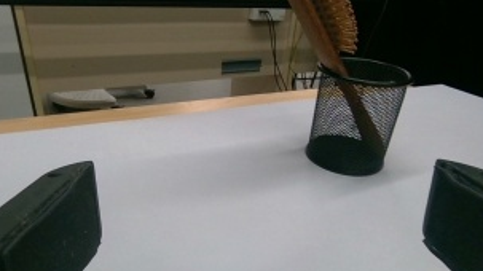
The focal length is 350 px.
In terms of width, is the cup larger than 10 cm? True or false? False
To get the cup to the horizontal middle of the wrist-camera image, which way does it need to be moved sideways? Left
